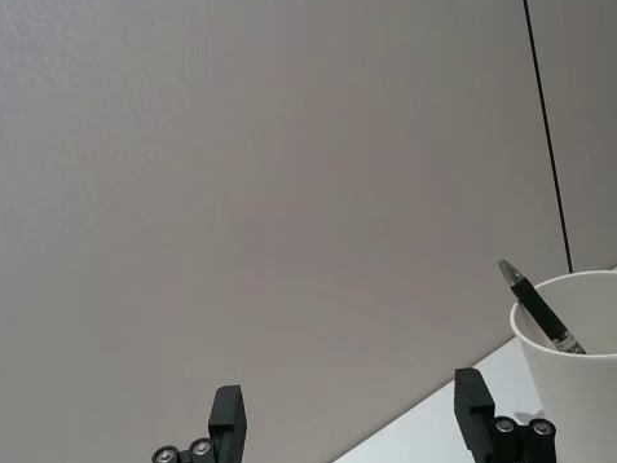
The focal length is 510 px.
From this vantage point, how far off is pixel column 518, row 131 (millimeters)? 437 mm.
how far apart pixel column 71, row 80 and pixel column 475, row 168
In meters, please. Just about 0.304 m.
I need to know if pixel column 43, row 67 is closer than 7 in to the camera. no
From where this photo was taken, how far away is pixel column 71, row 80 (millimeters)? The camera is 282 mm from pixel column 71, row 80.
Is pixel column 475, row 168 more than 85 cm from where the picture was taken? no
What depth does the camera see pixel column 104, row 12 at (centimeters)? That's 28.5 cm.
